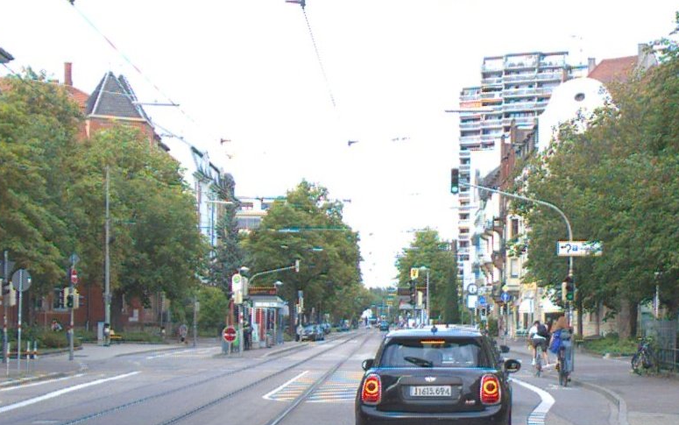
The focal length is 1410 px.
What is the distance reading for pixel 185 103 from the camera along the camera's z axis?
163 feet

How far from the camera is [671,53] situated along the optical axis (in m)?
35.2

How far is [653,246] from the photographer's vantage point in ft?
108

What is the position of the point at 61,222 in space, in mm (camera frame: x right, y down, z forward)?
(-15206, 564, 78936)

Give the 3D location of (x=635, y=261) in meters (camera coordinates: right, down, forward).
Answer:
(7.43, 1.17, 35.12)

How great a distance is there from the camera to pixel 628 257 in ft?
114

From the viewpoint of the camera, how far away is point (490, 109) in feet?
160

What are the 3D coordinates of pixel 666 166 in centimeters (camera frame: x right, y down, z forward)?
(772, -105, 3322)

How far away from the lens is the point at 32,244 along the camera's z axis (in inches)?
2733

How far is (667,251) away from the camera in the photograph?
1281 inches

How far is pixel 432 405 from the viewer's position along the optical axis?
48.3 ft

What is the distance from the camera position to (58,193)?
264 ft

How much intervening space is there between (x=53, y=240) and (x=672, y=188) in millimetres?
49512
